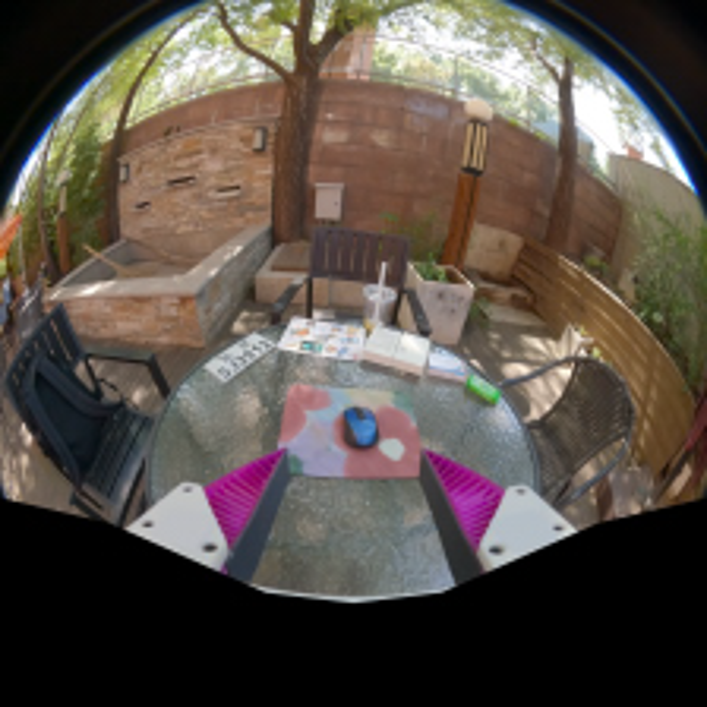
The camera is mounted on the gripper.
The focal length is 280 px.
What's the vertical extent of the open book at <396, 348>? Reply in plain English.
Its top is 2.5 centimetres up.
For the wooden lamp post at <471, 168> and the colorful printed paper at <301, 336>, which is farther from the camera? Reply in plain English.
Probably the wooden lamp post.
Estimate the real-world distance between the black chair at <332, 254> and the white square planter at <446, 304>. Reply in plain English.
Approximately 94.8 centimetres.
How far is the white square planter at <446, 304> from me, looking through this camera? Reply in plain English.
Approximately 184.5 centimetres.
